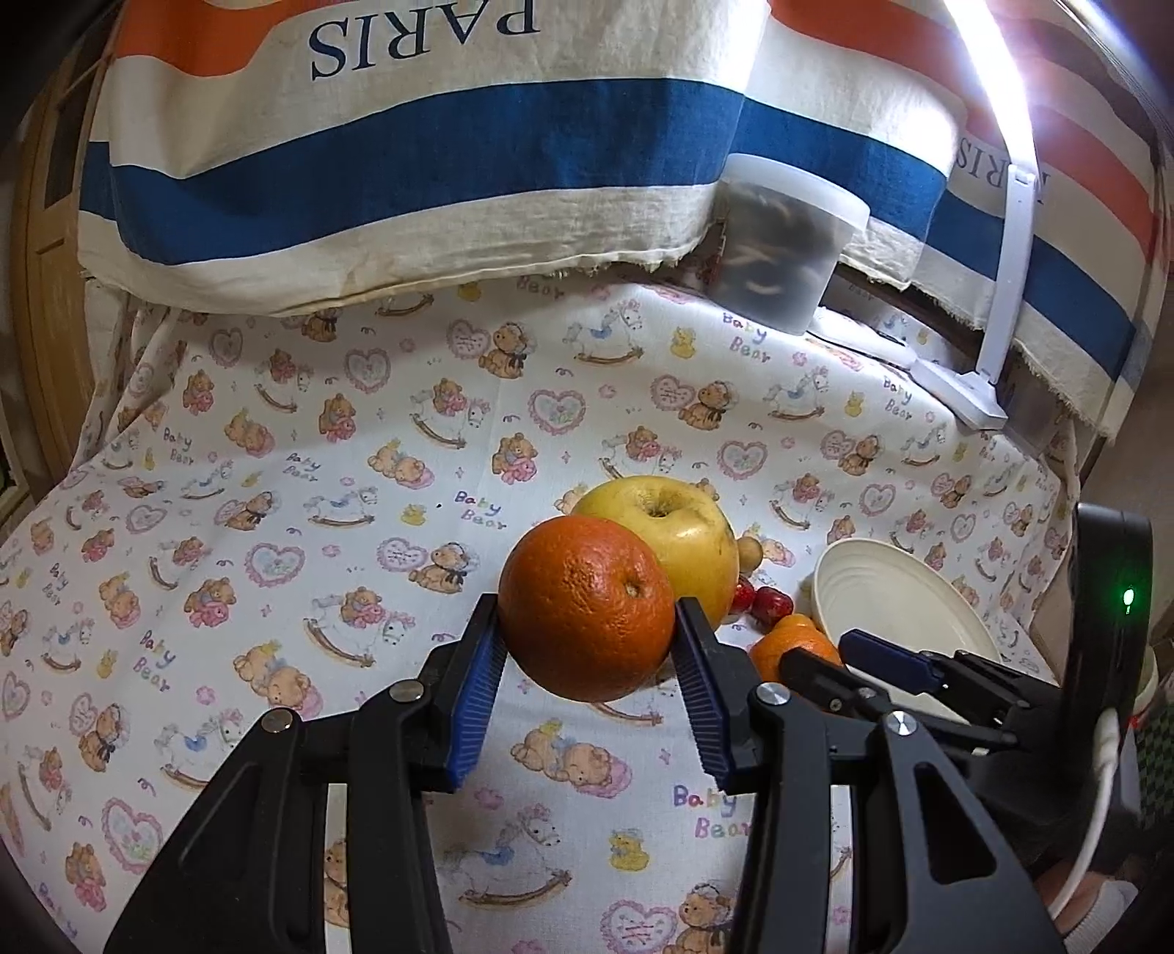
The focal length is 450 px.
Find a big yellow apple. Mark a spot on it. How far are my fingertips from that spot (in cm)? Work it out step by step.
Where the fingertips would meet: pixel (583, 607), depth ≈ 13.1 cm
Big yellow apple: pixel (672, 535), depth ≈ 18.1 cm
Ahead = object depth − fingertip depth = 18.1 − 13.1 = 5.0 cm
Right of the fingertips ≈ 3.6 cm
Down from the fingertips ≈ -1.6 cm
Distance = √(ahead² + right² + down²) = √(5.0² + 3.6² + (-1.6)²) = 6.4 cm
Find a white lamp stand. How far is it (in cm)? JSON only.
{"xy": [966, 395], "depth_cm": 25.7}
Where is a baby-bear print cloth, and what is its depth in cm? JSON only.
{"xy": [293, 514], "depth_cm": 23.1}
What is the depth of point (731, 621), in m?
0.247
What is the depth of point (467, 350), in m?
0.267
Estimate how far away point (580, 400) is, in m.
0.284
